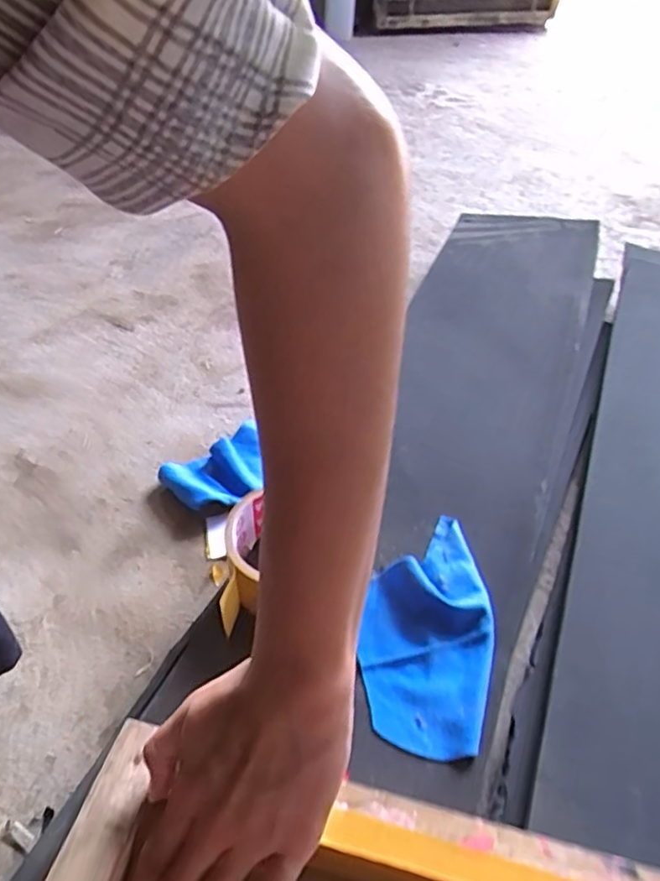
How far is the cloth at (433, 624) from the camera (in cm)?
40.4
